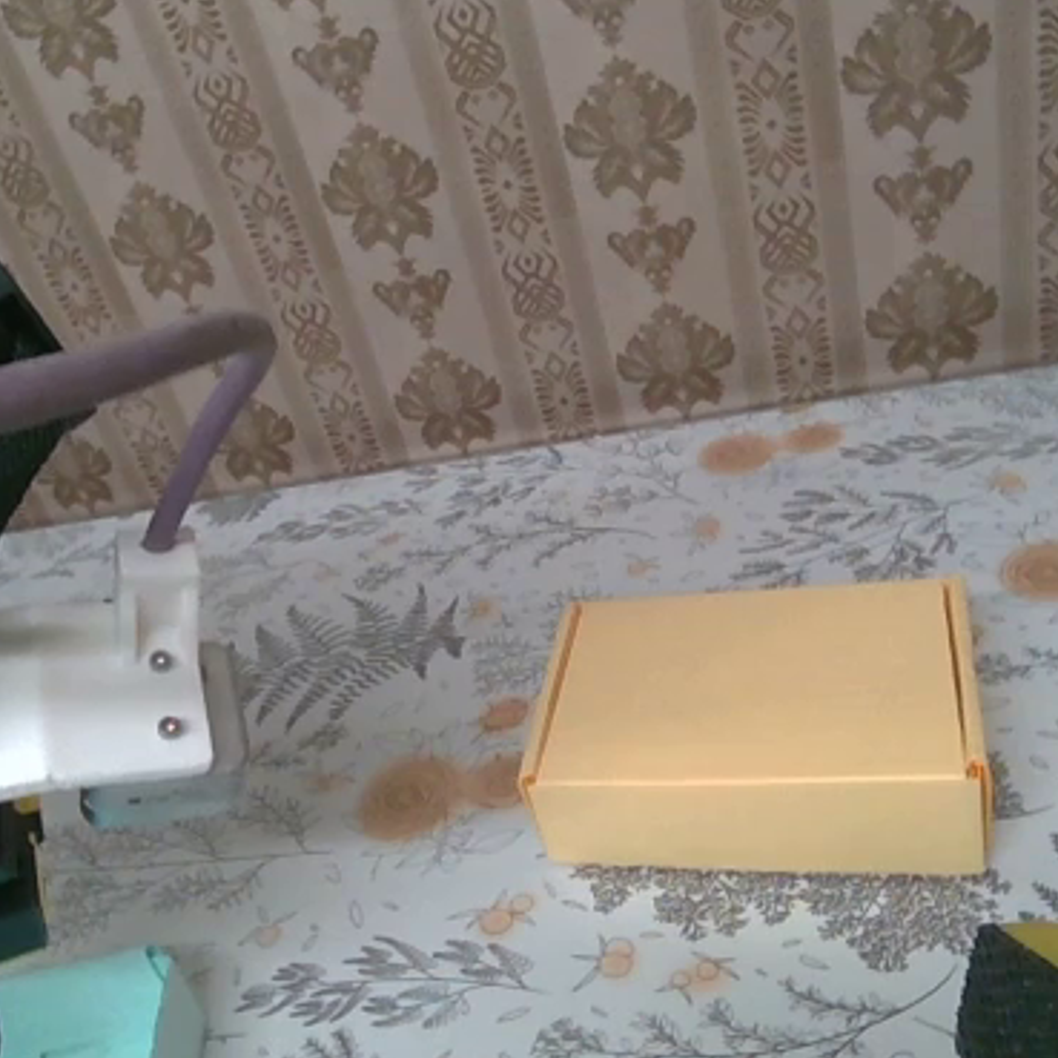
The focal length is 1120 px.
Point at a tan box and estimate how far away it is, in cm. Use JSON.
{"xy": [758, 729], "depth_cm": 38.1}
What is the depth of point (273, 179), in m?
0.637
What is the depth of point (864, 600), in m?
0.418
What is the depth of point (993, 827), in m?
0.373
